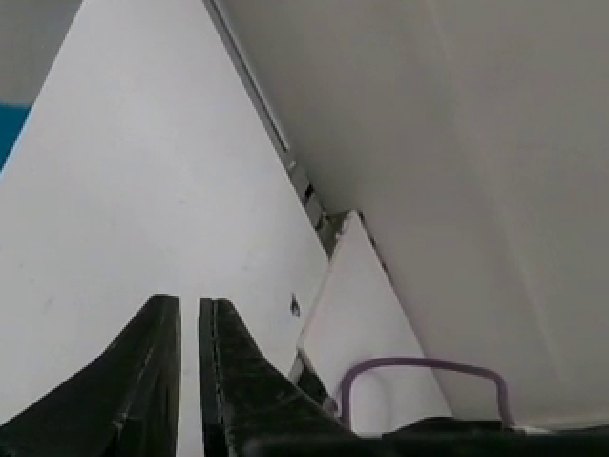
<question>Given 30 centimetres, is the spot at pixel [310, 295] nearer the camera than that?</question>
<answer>No.</answer>
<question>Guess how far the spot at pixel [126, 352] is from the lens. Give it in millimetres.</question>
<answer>Around 107 millimetres.</answer>
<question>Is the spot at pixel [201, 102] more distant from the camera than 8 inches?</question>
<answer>Yes.</answer>
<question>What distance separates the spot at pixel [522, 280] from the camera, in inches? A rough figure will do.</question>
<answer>Around 28 inches.</answer>
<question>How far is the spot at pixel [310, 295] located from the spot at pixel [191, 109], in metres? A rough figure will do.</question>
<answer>Around 0.18 metres.</answer>
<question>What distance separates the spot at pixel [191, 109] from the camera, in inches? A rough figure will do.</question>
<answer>Around 19 inches.</answer>
